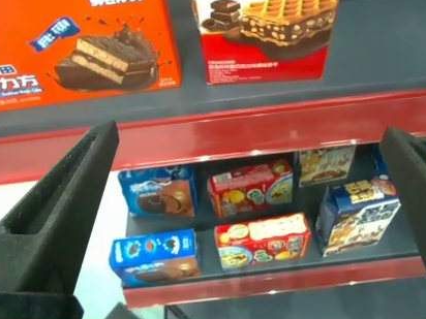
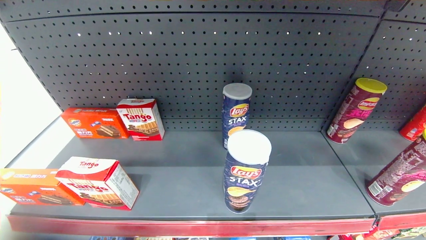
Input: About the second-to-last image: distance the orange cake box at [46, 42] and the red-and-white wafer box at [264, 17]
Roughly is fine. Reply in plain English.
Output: It's about 0.15 m.
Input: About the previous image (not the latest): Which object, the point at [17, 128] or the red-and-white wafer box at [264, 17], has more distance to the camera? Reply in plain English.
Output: The point at [17, 128].
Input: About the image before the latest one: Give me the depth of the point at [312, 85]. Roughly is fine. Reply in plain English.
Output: It's about 0.27 m away.
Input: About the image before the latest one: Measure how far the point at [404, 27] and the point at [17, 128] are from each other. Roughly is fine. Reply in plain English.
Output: The distance is about 0.35 m.
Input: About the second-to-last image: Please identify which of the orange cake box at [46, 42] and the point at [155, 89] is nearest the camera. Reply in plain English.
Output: The orange cake box at [46, 42] is closer to the camera.
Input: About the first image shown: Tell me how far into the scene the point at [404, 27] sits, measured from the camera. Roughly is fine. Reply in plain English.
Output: Roughly 0.31 m from the viewpoint.
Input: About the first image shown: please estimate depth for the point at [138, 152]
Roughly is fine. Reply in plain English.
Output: That's 0.27 m.
